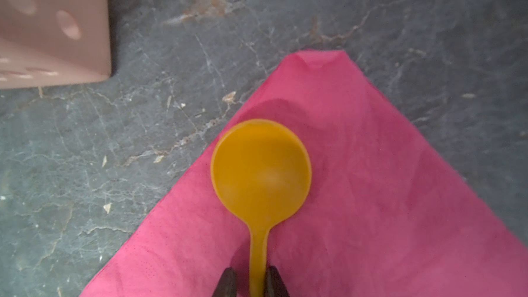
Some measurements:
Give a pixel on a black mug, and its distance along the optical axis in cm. Not in view.
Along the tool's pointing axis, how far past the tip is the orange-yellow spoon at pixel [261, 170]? About 1.1 centimetres.
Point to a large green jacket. Not visible.
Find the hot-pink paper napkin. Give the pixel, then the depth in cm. [402, 214], 8.3 centimetres
